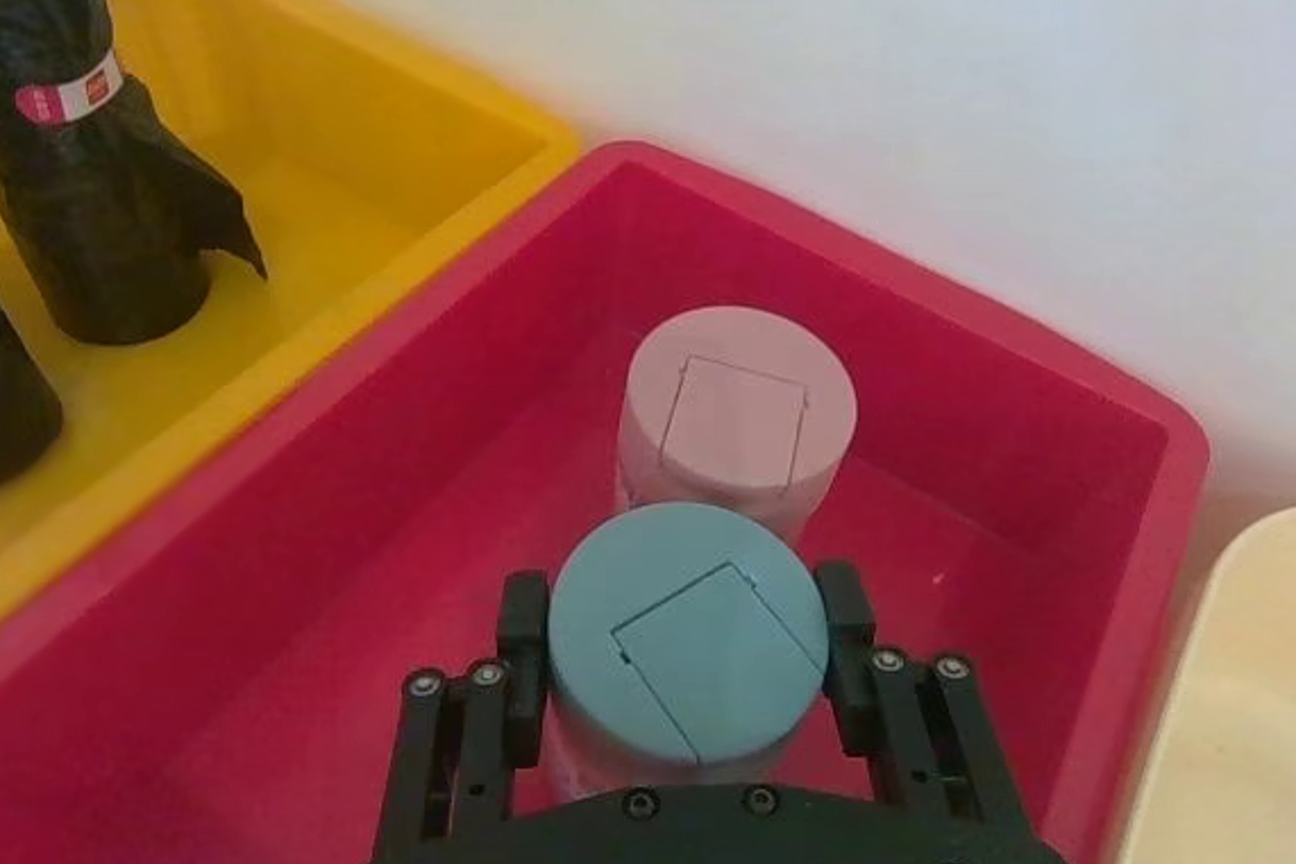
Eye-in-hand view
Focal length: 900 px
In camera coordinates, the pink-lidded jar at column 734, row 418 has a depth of 7.3 in.
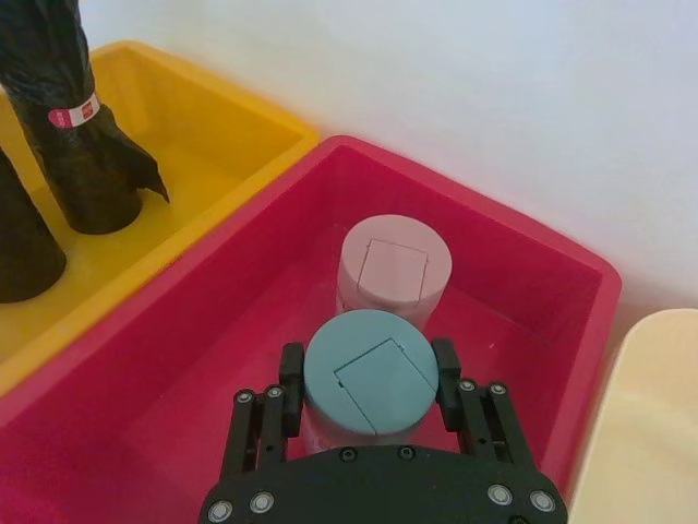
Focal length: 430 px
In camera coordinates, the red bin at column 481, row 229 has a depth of 9.3 in.
